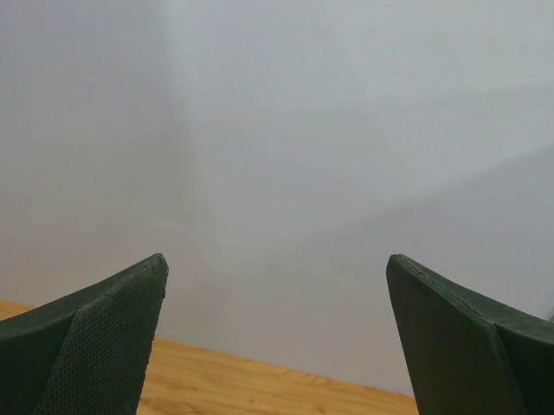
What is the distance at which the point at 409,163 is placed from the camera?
0.619m

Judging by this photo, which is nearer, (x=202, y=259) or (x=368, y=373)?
(x=202, y=259)

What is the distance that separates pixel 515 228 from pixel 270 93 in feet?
1.777

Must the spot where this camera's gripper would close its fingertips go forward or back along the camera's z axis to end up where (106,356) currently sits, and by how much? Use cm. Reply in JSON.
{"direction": "back", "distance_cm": 5.7}

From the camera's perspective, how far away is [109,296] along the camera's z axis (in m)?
0.095

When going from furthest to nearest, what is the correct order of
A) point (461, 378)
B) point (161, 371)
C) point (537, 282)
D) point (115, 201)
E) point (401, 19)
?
point (537, 282)
point (161, 371)
point (115, 201)
point (401, 19)
point (461, 378)

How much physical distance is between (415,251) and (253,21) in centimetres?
46.9

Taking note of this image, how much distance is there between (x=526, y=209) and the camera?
69.4 cm

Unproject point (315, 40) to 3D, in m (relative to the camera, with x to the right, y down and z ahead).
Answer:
(0.053, -0.231, 0.516)

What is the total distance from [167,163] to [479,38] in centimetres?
49.8

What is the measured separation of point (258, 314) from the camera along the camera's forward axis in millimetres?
705

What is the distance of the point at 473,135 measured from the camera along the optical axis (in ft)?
2.012

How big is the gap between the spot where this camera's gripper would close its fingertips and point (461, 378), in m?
0.077

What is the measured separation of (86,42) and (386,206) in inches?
20.16

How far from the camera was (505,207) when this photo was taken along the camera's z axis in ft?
2.247

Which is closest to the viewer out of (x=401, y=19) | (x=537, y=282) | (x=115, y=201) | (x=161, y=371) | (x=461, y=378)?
(x=461, y=378)

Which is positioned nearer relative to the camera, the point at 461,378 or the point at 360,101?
the point at 461,378

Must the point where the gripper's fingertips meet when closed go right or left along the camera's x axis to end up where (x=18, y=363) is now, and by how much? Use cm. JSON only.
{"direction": "left", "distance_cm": 4.3}

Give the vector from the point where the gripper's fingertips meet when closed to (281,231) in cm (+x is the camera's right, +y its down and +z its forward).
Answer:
(0.7, 2.1, 48.9)

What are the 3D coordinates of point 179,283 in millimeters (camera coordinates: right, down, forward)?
(-169, 132, 651)

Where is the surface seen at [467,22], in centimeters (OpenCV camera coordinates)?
(27.5, -26.7, 53.4)

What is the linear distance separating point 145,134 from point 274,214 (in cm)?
23.5

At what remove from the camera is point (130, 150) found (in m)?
0.546

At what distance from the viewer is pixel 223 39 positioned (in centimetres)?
50.0

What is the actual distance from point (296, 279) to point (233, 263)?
0.122 meters

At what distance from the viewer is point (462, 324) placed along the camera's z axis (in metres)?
0.091

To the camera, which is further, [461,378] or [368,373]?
[368,373]
